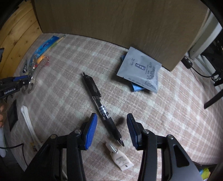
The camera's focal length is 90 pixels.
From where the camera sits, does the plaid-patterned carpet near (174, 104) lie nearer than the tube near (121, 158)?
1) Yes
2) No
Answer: 2
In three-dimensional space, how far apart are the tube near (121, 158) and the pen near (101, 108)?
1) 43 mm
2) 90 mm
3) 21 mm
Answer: 2
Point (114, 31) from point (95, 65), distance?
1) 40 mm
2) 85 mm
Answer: 2
